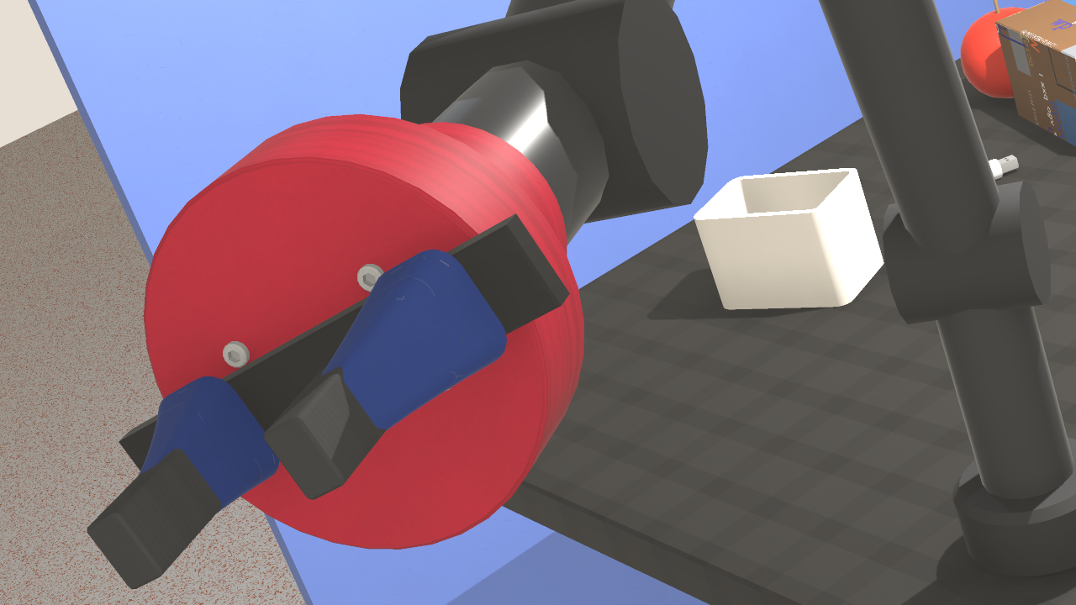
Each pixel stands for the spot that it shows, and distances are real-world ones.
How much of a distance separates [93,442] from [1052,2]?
214.7 cm

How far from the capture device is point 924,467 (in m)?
0.94

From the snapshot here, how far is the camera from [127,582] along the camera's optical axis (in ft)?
1.02

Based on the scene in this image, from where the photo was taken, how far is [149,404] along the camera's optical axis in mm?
3152

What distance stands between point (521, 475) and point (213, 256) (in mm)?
69

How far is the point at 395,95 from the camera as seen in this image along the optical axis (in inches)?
59.59

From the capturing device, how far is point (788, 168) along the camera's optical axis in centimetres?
137.2

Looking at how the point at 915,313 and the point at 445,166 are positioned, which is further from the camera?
the point at 915,313

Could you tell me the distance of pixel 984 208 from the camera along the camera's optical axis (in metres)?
0.77

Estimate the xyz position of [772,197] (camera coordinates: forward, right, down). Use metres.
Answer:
(1.195, 0.150, -0.067)

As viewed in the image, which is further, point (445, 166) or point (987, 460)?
point (987, 460)

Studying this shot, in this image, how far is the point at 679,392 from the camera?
1.11 meters

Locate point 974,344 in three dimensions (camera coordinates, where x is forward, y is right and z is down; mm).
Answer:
(795, 185, 18)

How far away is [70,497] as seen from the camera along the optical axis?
2912 millimetres

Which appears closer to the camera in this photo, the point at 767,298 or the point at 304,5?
the point at 767,298

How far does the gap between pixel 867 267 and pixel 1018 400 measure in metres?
0.36

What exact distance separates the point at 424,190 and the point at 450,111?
9.1 centimetres
